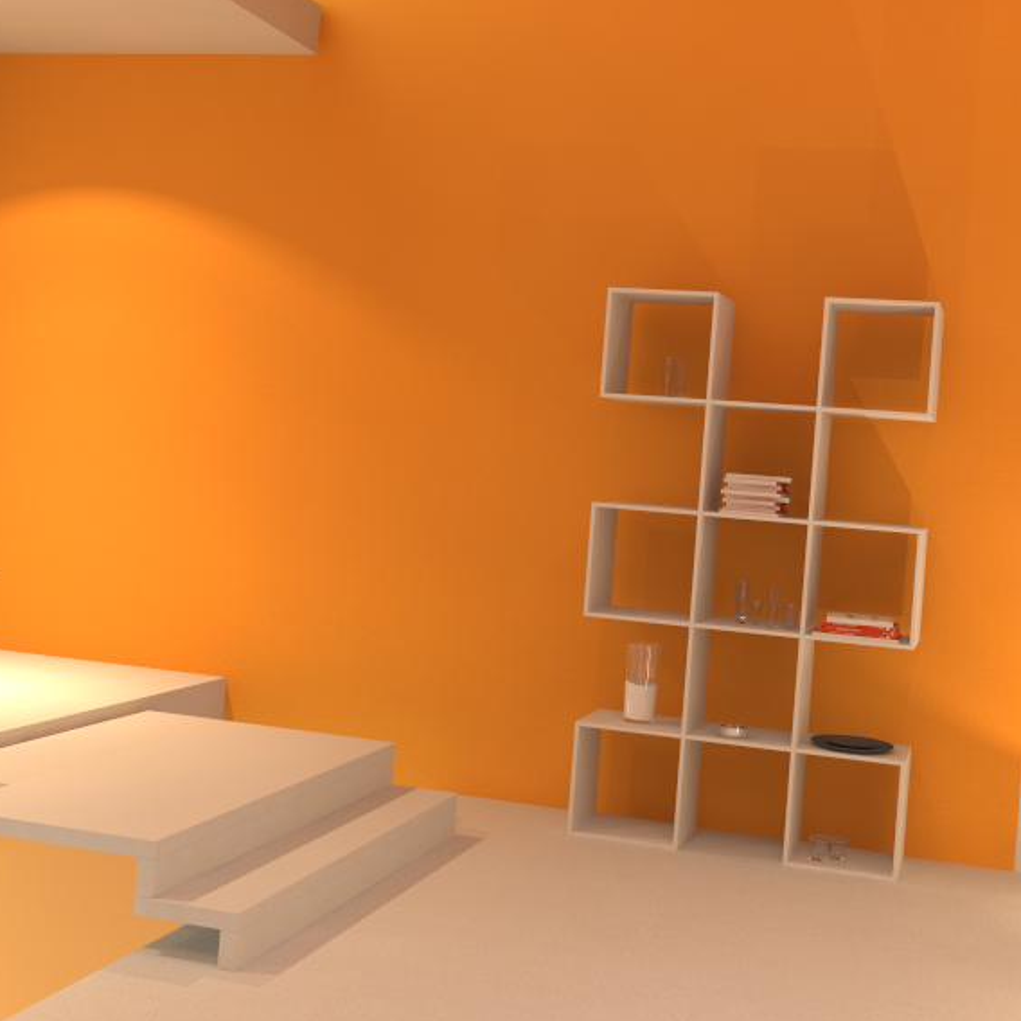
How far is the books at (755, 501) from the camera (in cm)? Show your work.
Opposite edges: (722, 500), (789, 504)
Physical size ≈ 24.5 cm
Size in the image = √((789 - 722)² + (504 - 500)²) = 67 px
Focal length ≈ 1590 px
Distance from the camera = focal length × physical size / size in the image = 1590 × 24.5 / 67 = 581.4 cm
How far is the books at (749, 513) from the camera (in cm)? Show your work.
Opposite edges: (720, 511), (788, 514)
Physical size ≈ 24.7 cm
Size in the image = √((788 - 720)² + (514 - 511)²) = 68 px
Distance from the camera = focal length × physical size / size in the image = 1590 × 24.7 / 68 = 577.5 cm
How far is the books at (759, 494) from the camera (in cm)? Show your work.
Opposite edges: (722, 490), (790, 497)
Physical size ≈ 25.0 cm
Size in the image = √((790 - 722)² + (497 - 490)²) = 68 px
Distance from the camera = focal length × physical size / size in the image = 1590 × 25.0 / 68 = 584.6 cm
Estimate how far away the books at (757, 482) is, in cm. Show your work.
Opposite edges: (724, 480), (790, 483)
Physical size ≈ 23.9 cm
Size in the image = √((790 - 724)² + (483 - 480)²) = 66 px
Distance from the camera = focal length × physical size / size in the image = 1590 × 23.9 / 66 = 575.8 cm
